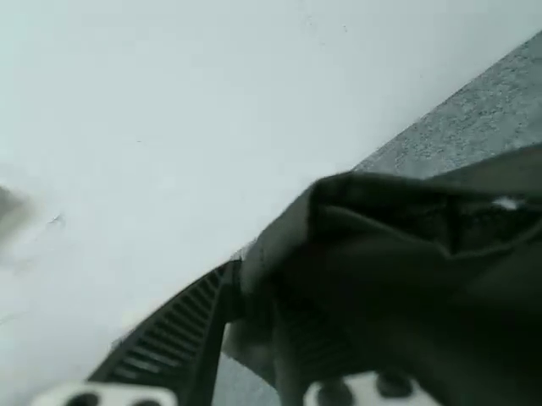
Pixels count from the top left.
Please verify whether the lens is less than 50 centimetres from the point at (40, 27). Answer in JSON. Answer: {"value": true}
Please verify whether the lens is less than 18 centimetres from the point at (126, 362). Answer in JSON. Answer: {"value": true}
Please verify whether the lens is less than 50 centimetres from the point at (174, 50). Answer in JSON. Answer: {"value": true}
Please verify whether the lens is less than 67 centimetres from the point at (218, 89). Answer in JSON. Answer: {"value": true}
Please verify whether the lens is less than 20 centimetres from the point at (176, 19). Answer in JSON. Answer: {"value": false}
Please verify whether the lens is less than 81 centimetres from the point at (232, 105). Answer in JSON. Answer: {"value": true}
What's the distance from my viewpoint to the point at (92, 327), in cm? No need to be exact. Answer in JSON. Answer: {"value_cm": 62}
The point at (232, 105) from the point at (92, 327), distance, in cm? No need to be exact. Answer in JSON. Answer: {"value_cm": 45}
